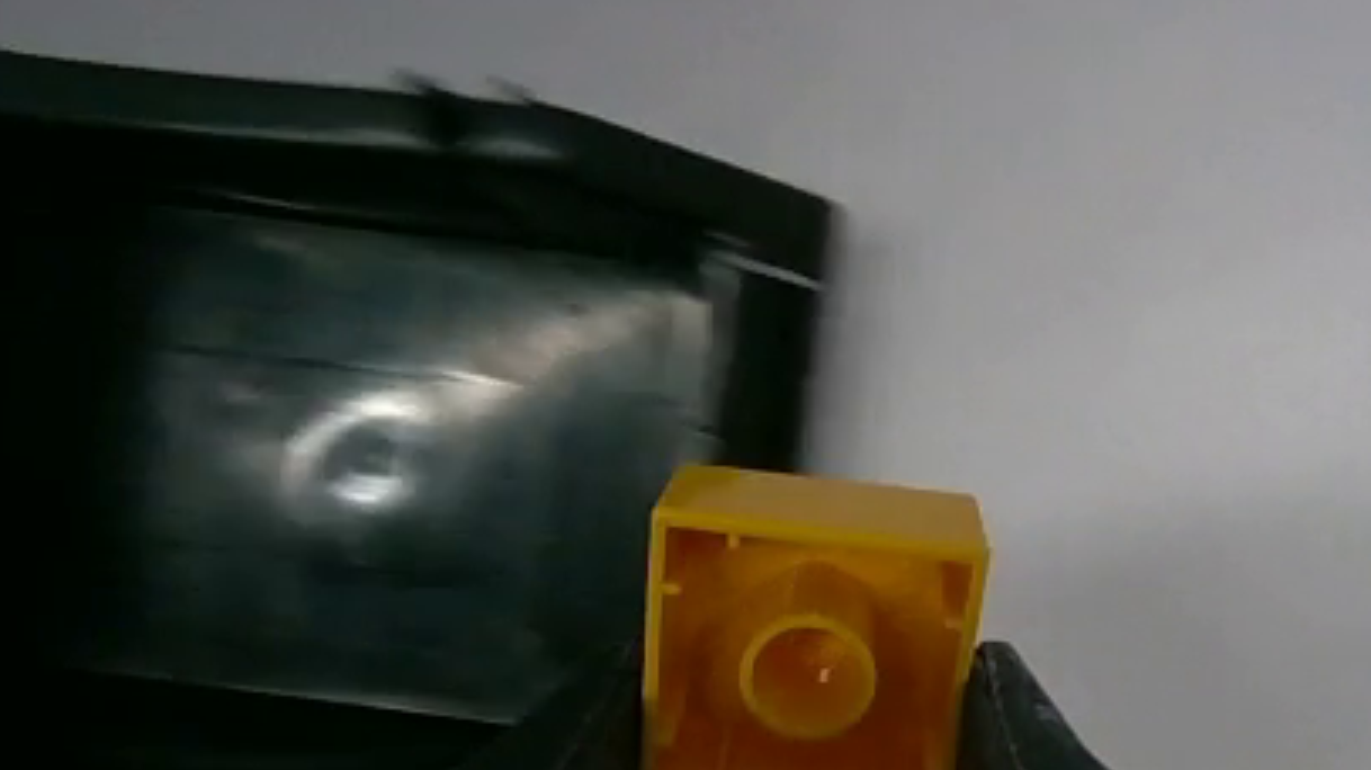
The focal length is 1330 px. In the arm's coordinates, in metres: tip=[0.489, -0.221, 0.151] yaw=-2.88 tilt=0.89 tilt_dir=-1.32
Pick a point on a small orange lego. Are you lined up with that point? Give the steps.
Small orange lego: pixel (815, 656)
Where the gripper would land if lowered vertically: (785, 677)
Gap right in the image ≈ 0.003 m
Gap up in the image ≈ 0.004 m
Image right, in the arm's axes = (cos(yaw), sin(yaw)) = (cos(-2.88), sin(-2.88)) = (-0.966, -0.259)
Image up, in the arm's axes = (-sin(yaw), cos(yaw)) = (0.259, -0.966)
Move = gap right · image right + gap up · image up = 0.003 · (-0.966, -0.259) + 0.004 · (0.259, -0.966) = (-0.002, -0.005) m
Goal = tip + move = (0.489, -0.221) + (-0.002, -0.005) = (0.487, -0.226) m
Length of the move = √((-0.002)² + (-0.005)²) = 0.005 m
Lined up (within 0.02 m)? 0.005 < 0.02, so yes
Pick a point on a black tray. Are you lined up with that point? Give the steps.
Black tray: pixel (764, 211)
Where the gripper would land if lowered vertically: (785, 677)
Gap right in the image ≈ -0.006 m
Gap up in the image ≈ 0.071 m
Image right, in the arm's axes = (cos(yaw), sin(yaw)) = (cos(-2.88), sin(-2.88)) = (-0.966, -0.259)
Image up, in the arm's axes = (-sin(yaw), cos(yaw)) = (0.259, -0.966)
Move = gap right · image right + gap up · image up = -0.006 · (-0.966, -0.259) + 0.071 · (0.259, -0.966) = (0.024, -0.067) m
Goal = tip + move = (0.489, -0.221) + (0.024, -0.067) = (0.513, -0.288) m
Length of the move = √(0.024² + (-0.067)²) = 0.071 m
Lined up (within 0.02 m)? 0.071 ≥ 0.02, so no
